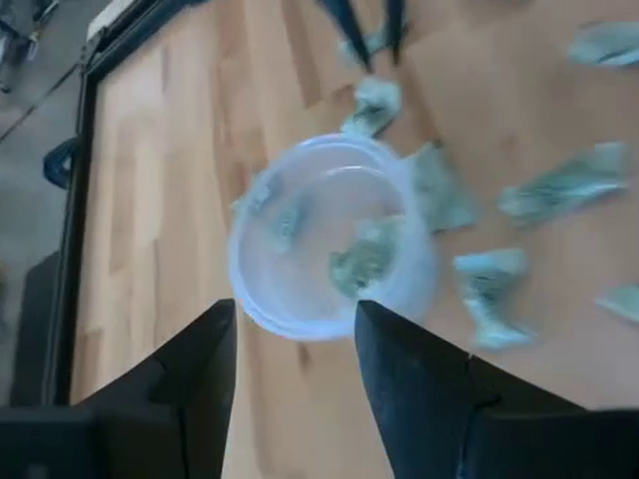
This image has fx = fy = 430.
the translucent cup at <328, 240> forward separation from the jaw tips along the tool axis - 0.191 m
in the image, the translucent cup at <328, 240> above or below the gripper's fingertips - Above
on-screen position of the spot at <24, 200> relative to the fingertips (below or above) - Above
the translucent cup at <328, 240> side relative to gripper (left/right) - Right
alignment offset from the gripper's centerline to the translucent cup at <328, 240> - 0.039 m to the right / 0.046 m down
